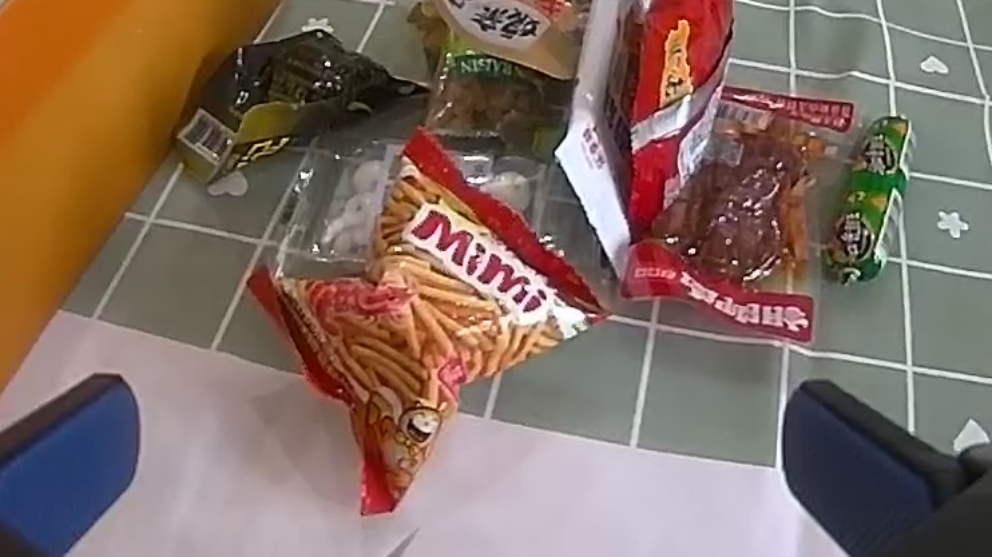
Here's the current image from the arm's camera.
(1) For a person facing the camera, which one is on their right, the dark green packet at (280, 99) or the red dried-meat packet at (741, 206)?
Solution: the dark green packet
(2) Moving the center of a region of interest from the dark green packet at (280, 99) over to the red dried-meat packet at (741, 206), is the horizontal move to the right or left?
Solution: right
